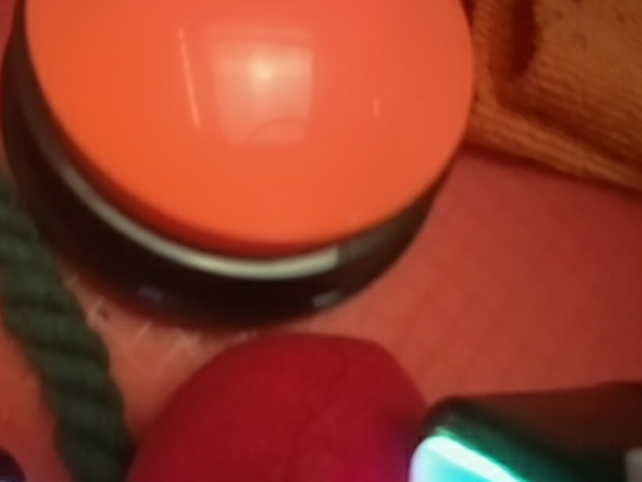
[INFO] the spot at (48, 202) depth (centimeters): 7.6
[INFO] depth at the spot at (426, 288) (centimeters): 11.4
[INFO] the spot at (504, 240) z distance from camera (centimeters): 12.4
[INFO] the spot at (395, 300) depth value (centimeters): 11.1
